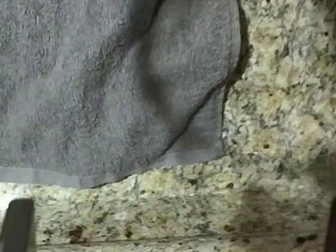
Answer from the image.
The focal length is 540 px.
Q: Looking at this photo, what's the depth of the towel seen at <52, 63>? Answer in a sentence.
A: The towel seen at <52, 63> appears at a camera distance of 51.9 centimeters.
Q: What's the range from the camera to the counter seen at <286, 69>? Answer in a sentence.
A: The distance from the camera to the counter seen at <286, 69> is 56.1 centimeters.
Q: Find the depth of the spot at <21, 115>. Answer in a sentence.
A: The picture puts the spot at <21, 115> at a depth of 54.9 centimeters.
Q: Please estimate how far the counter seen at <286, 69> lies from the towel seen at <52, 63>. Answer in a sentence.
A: distance from the counter seen at <286, 69> to the towel seen at <52, 63> is roughly 23.0 centimeters
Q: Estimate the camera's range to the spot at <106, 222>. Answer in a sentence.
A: The camera depth at the spot at <106, 222> is 56.6 centimeters.
